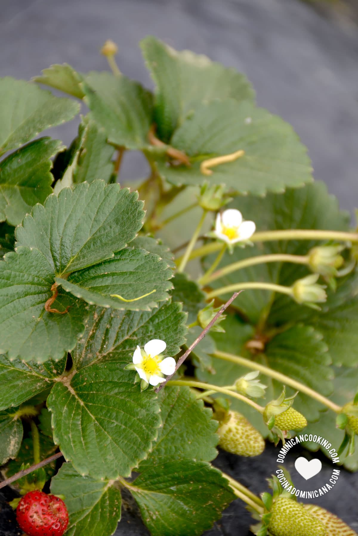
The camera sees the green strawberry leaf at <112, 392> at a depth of 36.8 cm.
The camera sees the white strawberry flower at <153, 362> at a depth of 36.2 cm.
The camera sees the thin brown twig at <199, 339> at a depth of 37.5 cm.
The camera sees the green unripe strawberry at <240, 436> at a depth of 41.8 cm.
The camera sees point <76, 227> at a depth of 37.0 cm.
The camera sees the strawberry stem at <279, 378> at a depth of 43.6 cm.
